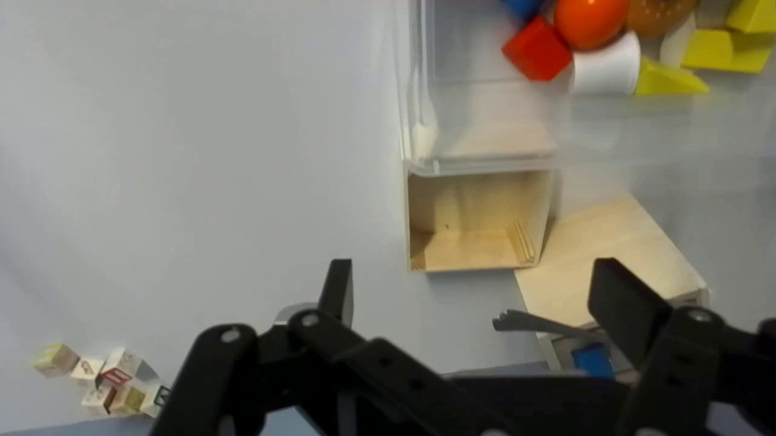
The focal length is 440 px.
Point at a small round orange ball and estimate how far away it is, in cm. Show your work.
Pixel: (588, 19)
Edge pixels: (554, 25), (624, 25)
Apparent span = 624 - 554 = 70 px
Physical span ≈ 5.1 cm
Depth = focal length × physical span / apparent span = 440 × 5.1 / 70 = 32.1 cm
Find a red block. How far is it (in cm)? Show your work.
Pixel: (537, 52)
Edge pixels: (520, 31), (557, 73)
Apparent span = √((557 - 520)² + (73 - 31)²) = 56 px
Physical span ≈ 4.4 cm
Depth = focal length × physical span / apparent span = 440 × 4.4 / 56 = 34.6 cm
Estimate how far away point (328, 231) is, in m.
0.486
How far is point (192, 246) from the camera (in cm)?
50.1
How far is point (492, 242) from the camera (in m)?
0.474
